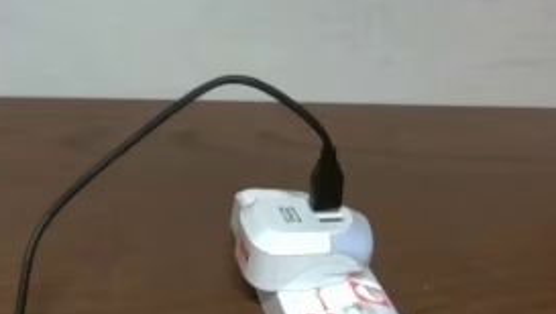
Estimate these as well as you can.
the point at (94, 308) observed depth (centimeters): 34.6
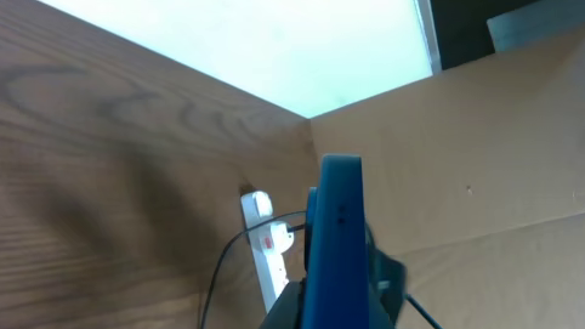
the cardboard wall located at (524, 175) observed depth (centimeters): 84.5
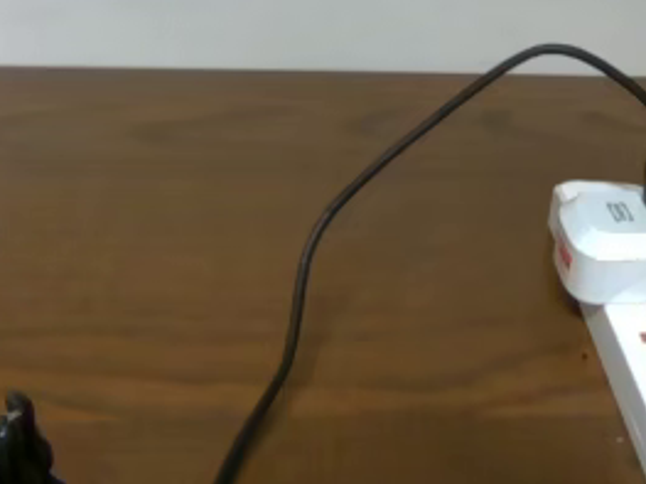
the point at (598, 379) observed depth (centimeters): 33.1
